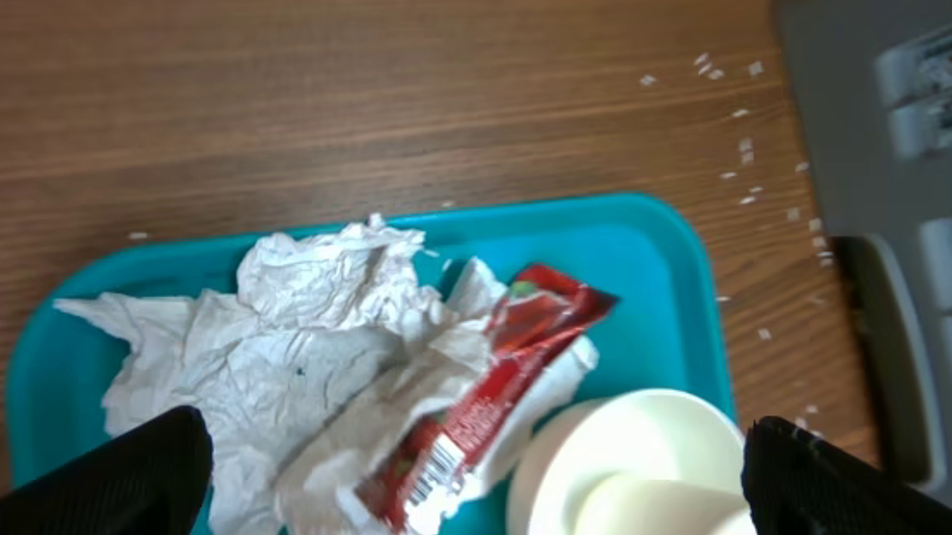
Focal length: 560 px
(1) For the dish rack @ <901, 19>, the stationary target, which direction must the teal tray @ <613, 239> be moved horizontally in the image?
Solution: right
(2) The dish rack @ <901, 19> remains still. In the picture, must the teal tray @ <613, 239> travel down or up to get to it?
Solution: up
